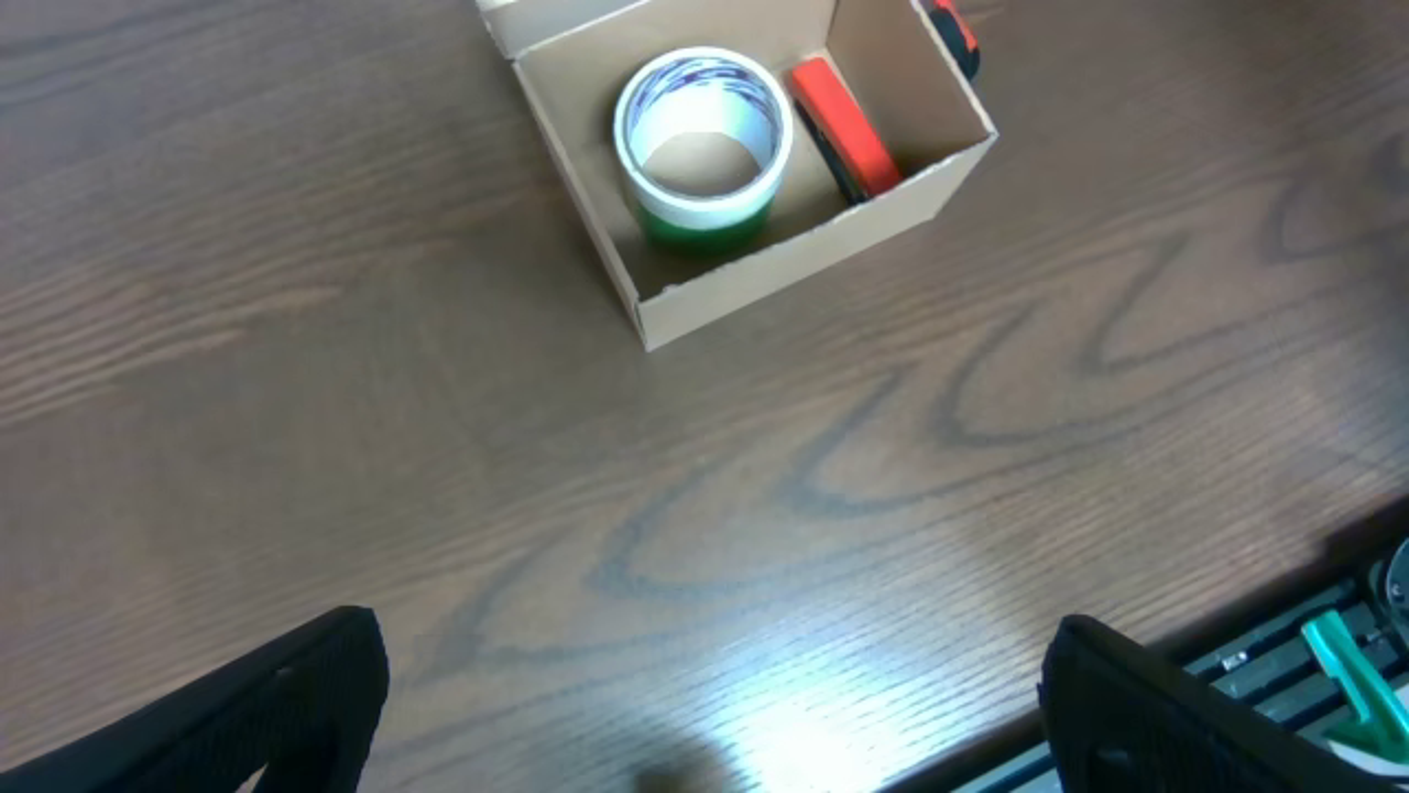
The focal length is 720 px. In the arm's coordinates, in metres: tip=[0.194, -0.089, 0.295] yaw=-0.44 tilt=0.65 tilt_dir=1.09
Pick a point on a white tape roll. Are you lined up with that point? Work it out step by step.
White tape roll: pixel (701, 89)
Spot straight below the gripper: (691, 563)
Gap right in the picture ≈ 0.002 m
Gap up in the picture ≈ 0.253 m
Picture right, in the arm's axes = (cos(yaw), sin(yaw)) = (cos(-0.44), sin(-0.44)) = (0.905, -0.426)
Picture up, in the arm's axes = (-sin(yaw), cos(yaw)) = (0.426, 0.905)
Move = gap right · picture right + gap up · picture up = 0.002 · (0.905, -0.426) + 0.253 · (0.426, 0.905) = (0.110, 0.228) m
New position = tip + move = (0.194, -0.089) + (0.110, 0.228) = (0.304, 0.139) m
Distance to move = √(0.110² + 0.228²) = 0.253 m
Lined up (within 0.02 m)? 0.253 ≥ 0.02, so no
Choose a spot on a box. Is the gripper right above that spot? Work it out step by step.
Box: pixel (575, 42)
Spot straight below the gripper: (691, 563)
Gap right in the picture ≈ -0.059 m
Gap up in the picture ≈ 0.250 m
Picture right, in the arm's axes = (cos(yaw), sin(yaw)) = (cos(-0.44), sin(-0.44)) = (0.905, -0.426)
Picture up, in the arm's axes = (-sin(yaw), cos(yaw)) = (0.426, 0.905)
Move = gap right · picture right + gap up · picture up = -0.059 · (0.905, -0.426) + 0.250 · (0.426, 0.905) = (0.053, 0.251) m
New position = tip + move = (0.194, -0.089) + (0.053, 0.251) = (0.247, 0.162) m
Distance to move = √(0.053² + 0.251²) = 0.257 m
Lined up (within 0.02 m)? 0.257 ≥ 0.02, so no
